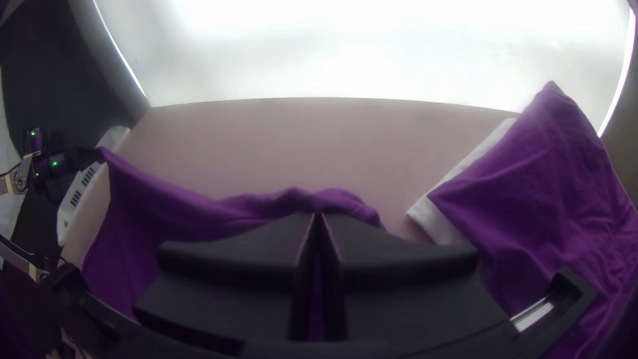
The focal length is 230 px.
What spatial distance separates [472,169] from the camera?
0.180 m

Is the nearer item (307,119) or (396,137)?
(396,137)

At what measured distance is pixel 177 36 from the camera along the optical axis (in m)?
0.557

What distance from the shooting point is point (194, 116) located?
51.8 cm

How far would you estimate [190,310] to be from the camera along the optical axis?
29 mm

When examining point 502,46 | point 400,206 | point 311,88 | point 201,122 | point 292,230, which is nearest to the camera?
point 292,230

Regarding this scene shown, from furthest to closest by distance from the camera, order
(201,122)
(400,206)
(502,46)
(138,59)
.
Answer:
1. (138,59)
2. (201,122)
3. (502,46)
4. (400,206)

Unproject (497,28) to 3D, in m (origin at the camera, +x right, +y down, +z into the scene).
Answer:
(0.338, -0.236, 0.284)

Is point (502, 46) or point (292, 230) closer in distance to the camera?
point (292, 230)

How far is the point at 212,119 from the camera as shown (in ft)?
1.564

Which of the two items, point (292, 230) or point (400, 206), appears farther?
point (400, 206)

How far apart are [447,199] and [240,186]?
271 mm

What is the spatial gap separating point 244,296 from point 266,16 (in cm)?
54.1

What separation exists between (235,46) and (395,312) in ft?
2.101

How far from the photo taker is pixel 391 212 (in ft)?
0.794

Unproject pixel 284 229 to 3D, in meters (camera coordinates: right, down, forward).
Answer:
(-0.011, 0.024, 0.067)

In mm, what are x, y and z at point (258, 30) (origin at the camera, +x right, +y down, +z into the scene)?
(-148, -295, 481)

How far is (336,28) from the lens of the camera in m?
0.424

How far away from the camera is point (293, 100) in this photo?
43.7cm

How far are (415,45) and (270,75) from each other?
1.223ft

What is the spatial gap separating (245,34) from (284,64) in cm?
13.0

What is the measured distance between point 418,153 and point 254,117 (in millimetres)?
306

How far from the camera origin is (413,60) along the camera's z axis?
0.418 meters
